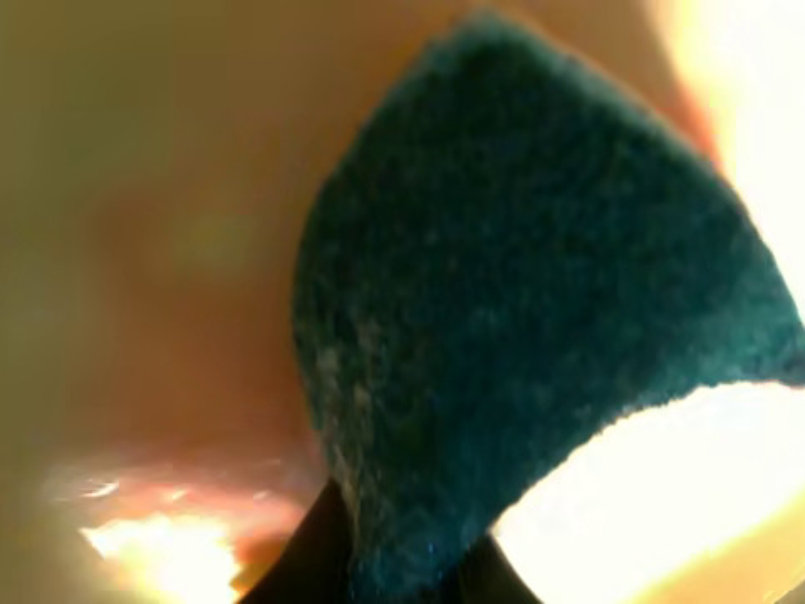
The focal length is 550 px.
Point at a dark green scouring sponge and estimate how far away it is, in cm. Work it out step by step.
Location: (539, 282)
Endpoints: (303, 380), (711, 168)
Apparent size = √((711 - 303)² + (380 - 168)²) = 460 px
Physical size ≈ 6.8 cm
Depth = focal length · physical size / apparent size = 550 · 6.8 / 460 = 8.1 cm
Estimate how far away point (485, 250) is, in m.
0.07
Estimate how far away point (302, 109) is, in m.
0.07
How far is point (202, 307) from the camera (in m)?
0.08
